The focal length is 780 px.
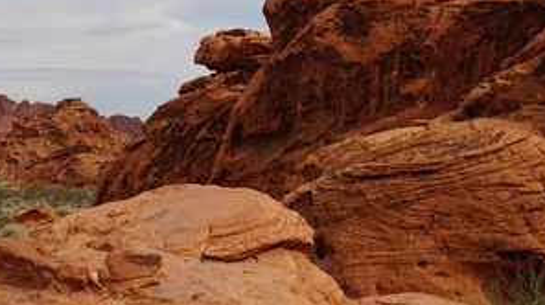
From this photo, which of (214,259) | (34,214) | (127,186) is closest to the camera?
(214,259)

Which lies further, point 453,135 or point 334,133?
point 334,133

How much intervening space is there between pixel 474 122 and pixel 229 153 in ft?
40.0

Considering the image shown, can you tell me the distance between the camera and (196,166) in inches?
1281

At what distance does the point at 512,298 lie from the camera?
1599cm

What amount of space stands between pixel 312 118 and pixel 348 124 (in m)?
1.41

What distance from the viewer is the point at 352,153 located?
18969mm

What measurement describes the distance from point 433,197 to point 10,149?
64.6 metres

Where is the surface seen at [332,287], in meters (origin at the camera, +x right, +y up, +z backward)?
(0.98, -2.25, -13.24)

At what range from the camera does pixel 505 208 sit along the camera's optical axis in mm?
16195

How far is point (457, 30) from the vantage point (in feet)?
94.4

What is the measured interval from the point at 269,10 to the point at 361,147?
1520 cm

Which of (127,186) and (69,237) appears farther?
(127,186)

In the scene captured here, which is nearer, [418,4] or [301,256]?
[301,256]

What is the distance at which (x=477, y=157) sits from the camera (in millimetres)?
16598

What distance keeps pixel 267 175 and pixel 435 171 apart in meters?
12.8

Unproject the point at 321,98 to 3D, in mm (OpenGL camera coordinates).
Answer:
(1775, 2024, -29441)

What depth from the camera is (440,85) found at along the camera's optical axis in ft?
94.7

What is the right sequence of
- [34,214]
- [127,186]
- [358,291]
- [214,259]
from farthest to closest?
1. [127,186]
2. [34,214]
3. [358,291]
4. [214,259]

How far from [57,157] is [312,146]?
130ft

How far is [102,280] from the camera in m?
11.5

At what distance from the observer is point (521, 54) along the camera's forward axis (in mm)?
25557

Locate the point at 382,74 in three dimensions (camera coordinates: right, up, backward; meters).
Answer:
(3.92, 2.84, -28.96)
